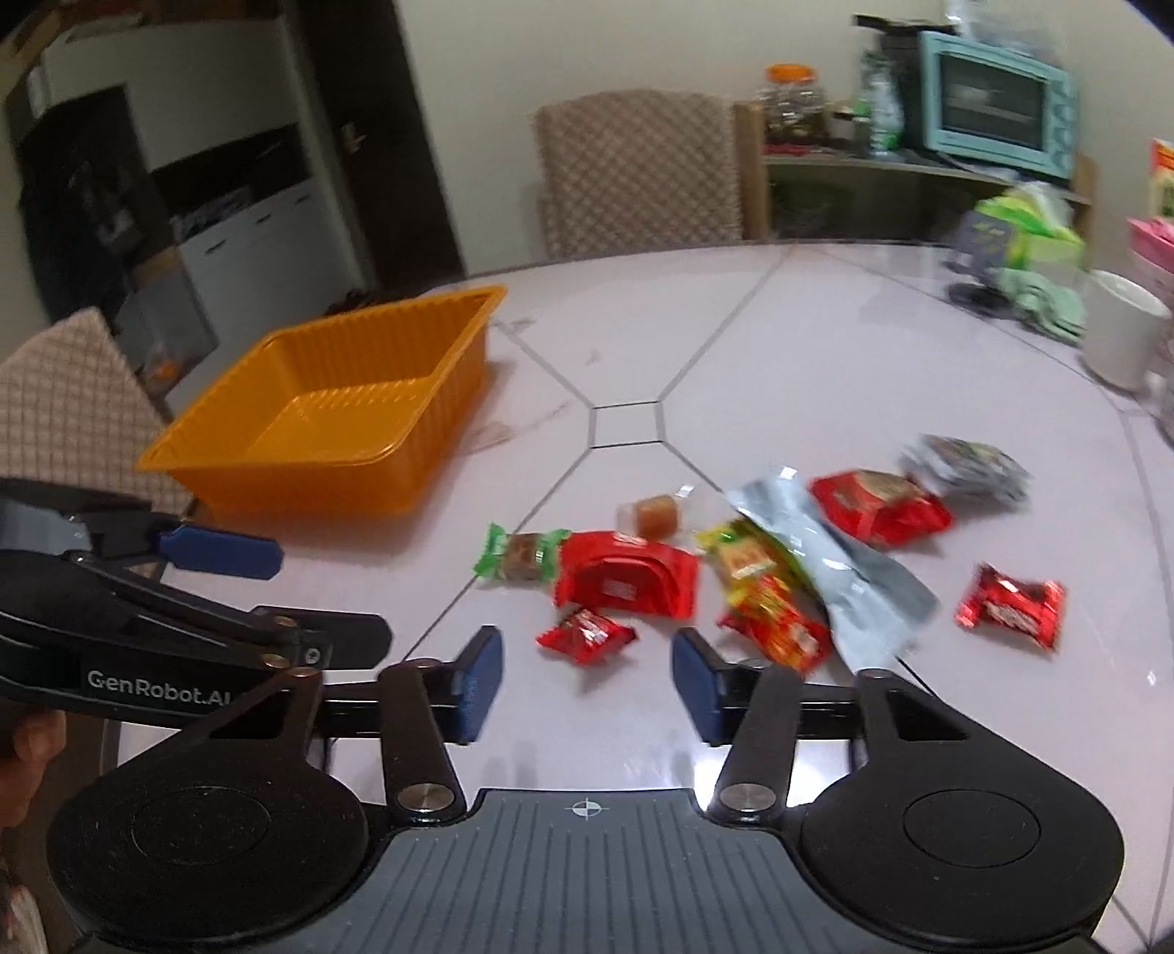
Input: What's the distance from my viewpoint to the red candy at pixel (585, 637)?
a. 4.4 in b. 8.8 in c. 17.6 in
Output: b
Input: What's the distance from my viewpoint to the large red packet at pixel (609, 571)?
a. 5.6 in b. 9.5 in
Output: b
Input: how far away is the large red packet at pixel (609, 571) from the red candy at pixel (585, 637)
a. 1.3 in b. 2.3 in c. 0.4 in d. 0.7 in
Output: a
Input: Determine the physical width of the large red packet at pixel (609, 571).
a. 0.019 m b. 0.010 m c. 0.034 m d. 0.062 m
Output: c
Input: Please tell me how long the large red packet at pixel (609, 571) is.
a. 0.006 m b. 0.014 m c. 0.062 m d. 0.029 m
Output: c
